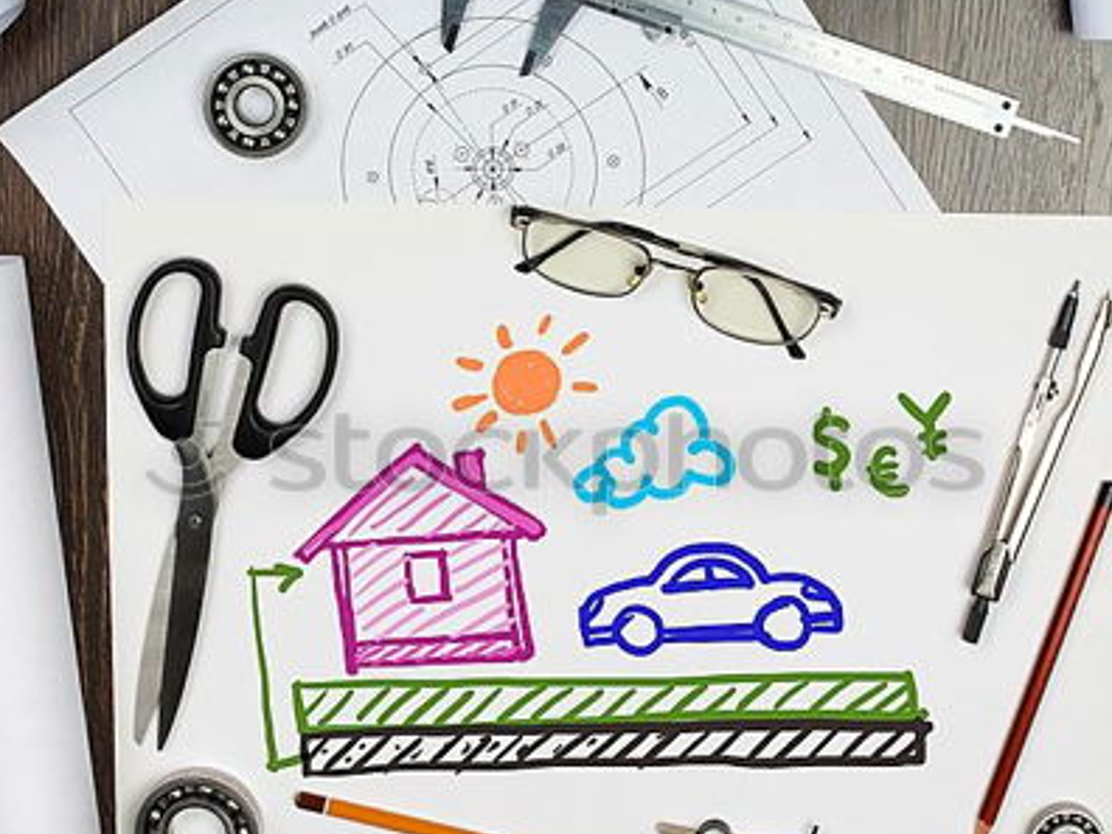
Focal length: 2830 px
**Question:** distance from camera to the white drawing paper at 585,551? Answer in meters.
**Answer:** 1.154 m

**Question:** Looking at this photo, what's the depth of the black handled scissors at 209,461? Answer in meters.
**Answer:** 1.151 m

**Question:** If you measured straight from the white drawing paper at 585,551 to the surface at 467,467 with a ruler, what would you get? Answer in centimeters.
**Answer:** 5.9 cm

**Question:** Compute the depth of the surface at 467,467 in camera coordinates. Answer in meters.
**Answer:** 1.149 m

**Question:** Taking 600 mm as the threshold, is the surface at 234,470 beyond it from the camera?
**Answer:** Yes

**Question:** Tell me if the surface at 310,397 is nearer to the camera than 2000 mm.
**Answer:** Yes

